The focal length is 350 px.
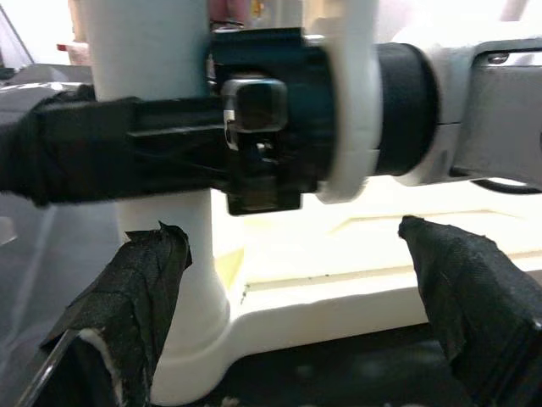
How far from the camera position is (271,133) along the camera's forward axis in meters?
0.089

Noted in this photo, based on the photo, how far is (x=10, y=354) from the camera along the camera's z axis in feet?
0.532

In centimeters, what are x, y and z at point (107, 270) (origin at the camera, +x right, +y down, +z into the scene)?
(-3.5, 1.4, 7.2)

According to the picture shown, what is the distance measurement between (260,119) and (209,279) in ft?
0.288

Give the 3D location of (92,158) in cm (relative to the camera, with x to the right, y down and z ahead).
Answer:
(-4.4, -1.1, 8.4)

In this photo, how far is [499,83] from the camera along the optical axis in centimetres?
9.9

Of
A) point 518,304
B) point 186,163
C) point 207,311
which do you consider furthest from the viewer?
point 207,311

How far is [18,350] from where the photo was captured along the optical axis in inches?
6.45

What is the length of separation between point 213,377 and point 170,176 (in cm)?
11.5

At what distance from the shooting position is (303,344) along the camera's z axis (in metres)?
0.187

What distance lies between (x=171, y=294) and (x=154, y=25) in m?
0.072

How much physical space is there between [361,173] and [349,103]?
21mm

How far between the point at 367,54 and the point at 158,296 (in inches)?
3.12

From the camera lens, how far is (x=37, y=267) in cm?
21.2

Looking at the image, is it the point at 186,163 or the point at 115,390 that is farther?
the point at 186,163

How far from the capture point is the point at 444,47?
0.330ft

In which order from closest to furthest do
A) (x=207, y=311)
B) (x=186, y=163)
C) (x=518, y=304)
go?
1. (x=518, y=304)
2. (x=186, y=163)
3. (x=207, y=311)

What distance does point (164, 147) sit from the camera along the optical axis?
8.6 cm

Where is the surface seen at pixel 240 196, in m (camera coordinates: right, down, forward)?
(-0.010, -0.002, 0.097)

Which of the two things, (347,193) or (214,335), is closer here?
(347,193)

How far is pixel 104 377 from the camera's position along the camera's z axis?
0.060m

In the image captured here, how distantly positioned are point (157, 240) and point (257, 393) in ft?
0.372

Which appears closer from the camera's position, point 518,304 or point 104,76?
point 518,304
